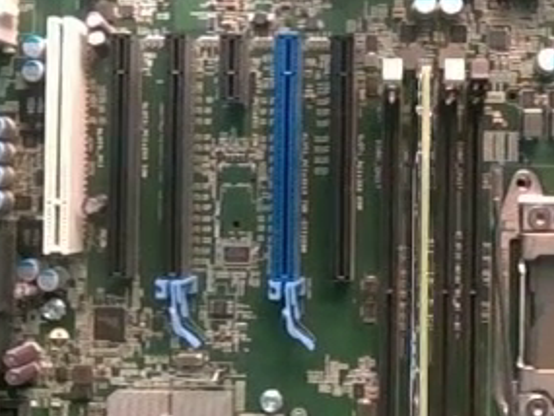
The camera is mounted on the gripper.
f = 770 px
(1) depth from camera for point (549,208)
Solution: 27.0 centimetres
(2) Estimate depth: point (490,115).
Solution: 27.6 centimetres
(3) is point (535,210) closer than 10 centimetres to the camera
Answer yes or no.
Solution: no
